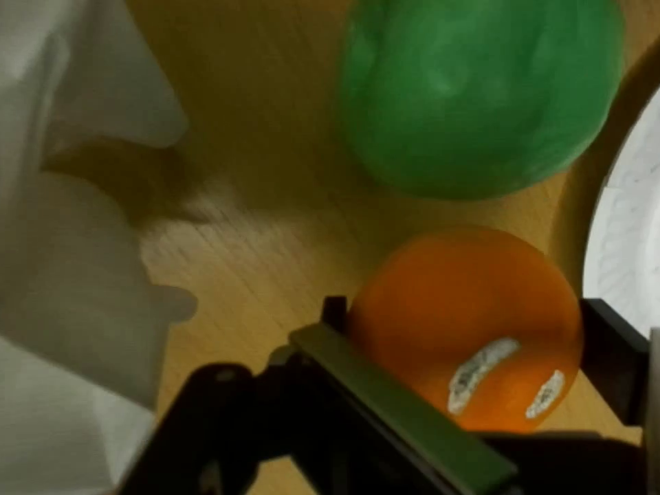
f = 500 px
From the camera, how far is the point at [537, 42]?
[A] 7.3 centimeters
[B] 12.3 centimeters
B
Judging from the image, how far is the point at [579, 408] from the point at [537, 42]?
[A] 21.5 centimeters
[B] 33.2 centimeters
A
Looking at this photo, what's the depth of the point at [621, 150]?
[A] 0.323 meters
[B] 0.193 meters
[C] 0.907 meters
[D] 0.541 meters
B
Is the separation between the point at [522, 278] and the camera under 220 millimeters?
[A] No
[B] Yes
B
